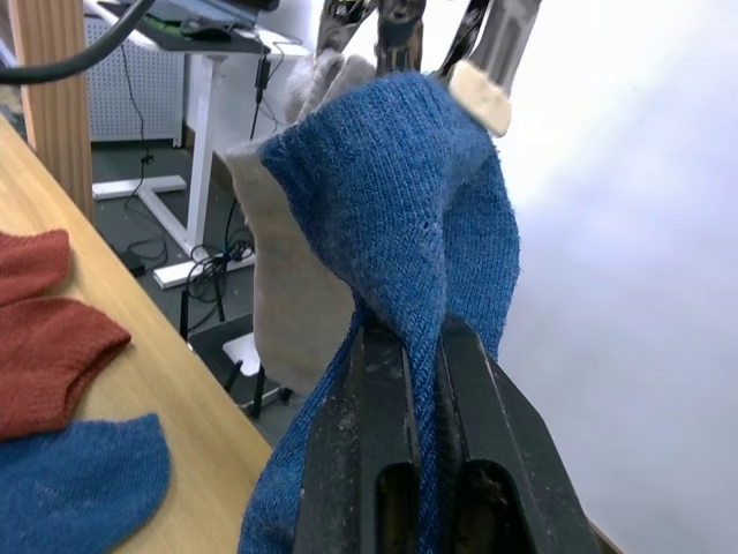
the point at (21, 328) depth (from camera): 26.1 cm
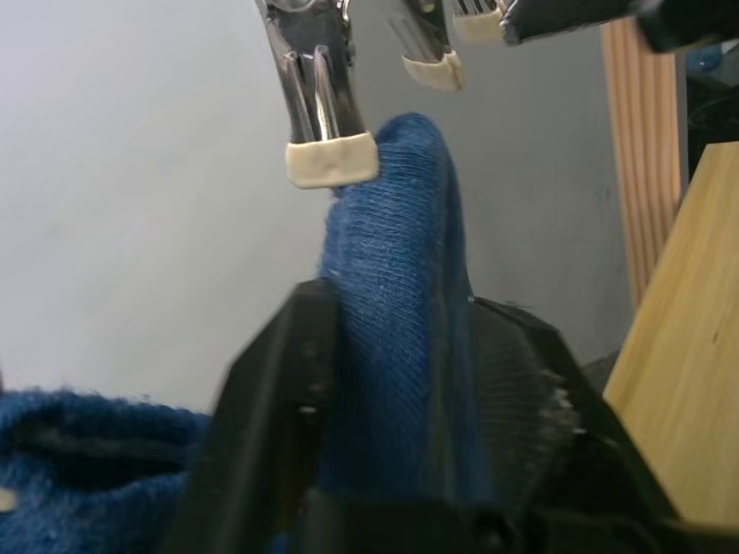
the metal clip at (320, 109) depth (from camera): 10.2 cm
